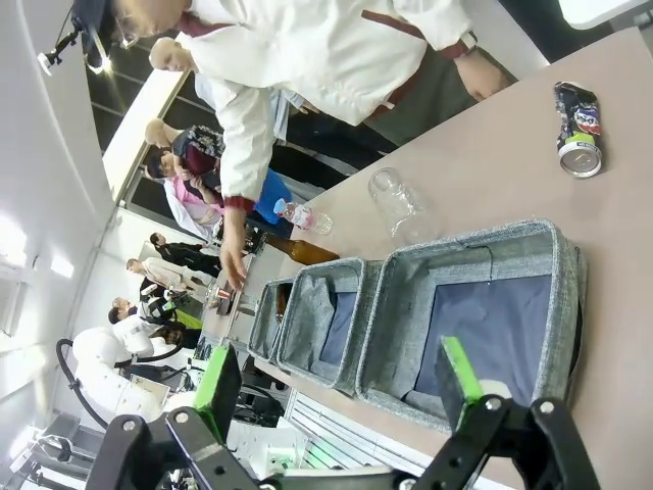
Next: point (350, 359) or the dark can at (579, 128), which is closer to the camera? The dark can at (579, 128)
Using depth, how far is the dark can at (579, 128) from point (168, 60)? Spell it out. Sixty-five inches
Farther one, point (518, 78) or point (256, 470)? Point (518, 78)
